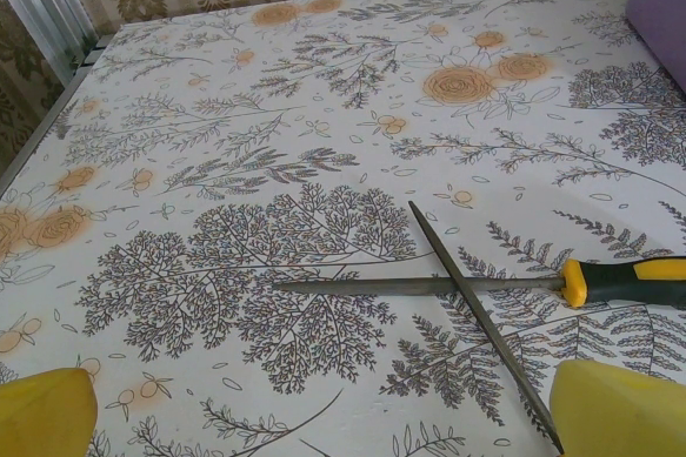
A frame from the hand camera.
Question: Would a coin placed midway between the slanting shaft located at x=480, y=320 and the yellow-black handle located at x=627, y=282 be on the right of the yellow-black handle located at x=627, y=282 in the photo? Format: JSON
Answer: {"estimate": "no"}

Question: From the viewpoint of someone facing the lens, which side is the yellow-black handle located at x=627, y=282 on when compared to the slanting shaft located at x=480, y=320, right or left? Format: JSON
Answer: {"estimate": "left"}

